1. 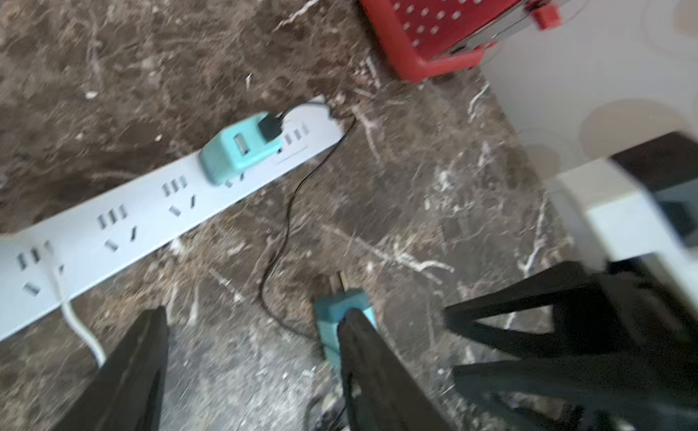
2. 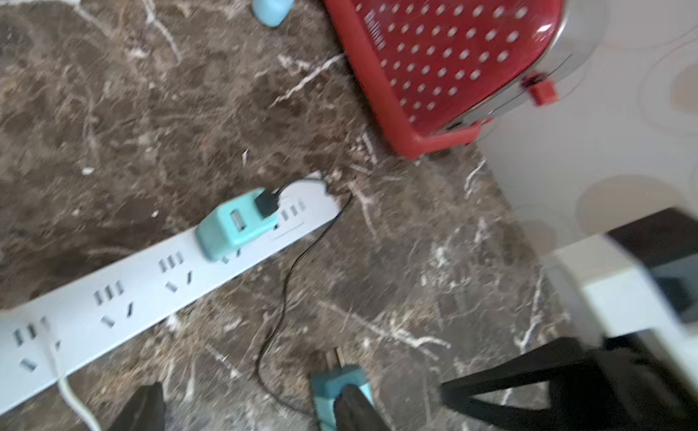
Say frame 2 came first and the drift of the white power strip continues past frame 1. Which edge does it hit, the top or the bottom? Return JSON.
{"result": "the top"}

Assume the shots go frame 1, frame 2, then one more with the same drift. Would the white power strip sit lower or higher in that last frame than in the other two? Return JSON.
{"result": "lower"}

